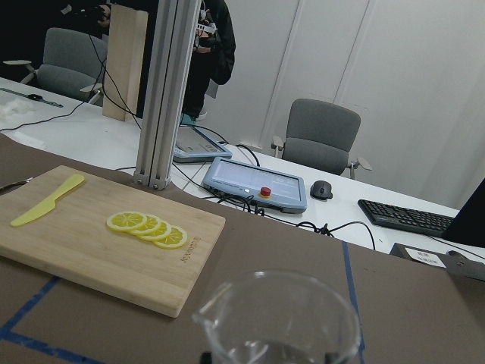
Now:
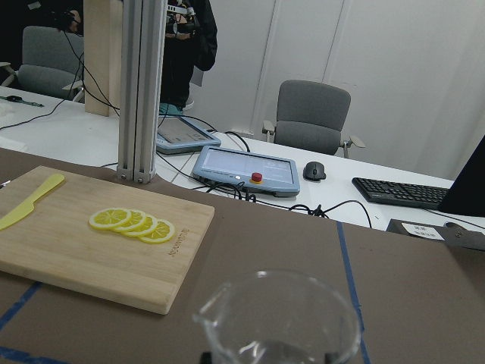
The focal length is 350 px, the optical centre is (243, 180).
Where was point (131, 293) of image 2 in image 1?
[144, 294]
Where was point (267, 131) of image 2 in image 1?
[276, 147]
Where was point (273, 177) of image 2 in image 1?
[281, 192]
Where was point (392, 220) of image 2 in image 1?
[395, 244]
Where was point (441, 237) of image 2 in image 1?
[443, 265]
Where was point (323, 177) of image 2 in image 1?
[330, 197]
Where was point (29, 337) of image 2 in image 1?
[47, 328]
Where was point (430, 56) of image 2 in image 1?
[442, 85]
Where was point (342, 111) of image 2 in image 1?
[351, 132]
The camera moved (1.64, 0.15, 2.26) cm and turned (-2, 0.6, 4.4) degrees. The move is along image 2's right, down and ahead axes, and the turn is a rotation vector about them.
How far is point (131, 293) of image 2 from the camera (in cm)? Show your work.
In image 1: (144, 294)
Lens distortion: small
Corrected for the turn = (144, 294) rotated by (2, -0.6, -4.4) degrees = (150, 288)
Parallax in x = 150 - 131 = 19 px
Pixels from centre = 150 - 243 = -93 px
Depth = (focal length * move right - pixels from centre * move ahead) / parallax = (350 * 1.64 - (-93) * 2.26) / 19 = (574 - (-210.18)) / 19 = 784.18 / 19 = 41.3 cm
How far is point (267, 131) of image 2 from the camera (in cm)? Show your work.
In image 1: (276, 147)
Lens distortion: small
Corrected for the turn = (276, 147) rotated by (2, -0.6, -4.4) degrees = (269, 132)
Parallax in x = 269 - 267 = 2 px, too small to triangulate
Depth by eye ~ 200.5 cm
